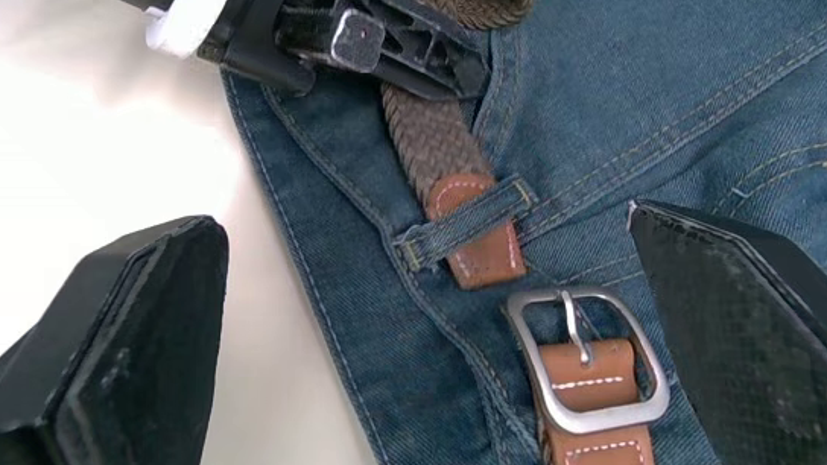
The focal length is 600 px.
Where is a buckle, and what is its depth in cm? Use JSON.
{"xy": [646, 411], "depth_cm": 17.3}
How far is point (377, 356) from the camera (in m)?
0.192
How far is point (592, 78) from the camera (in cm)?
23.2
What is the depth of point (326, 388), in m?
0.204
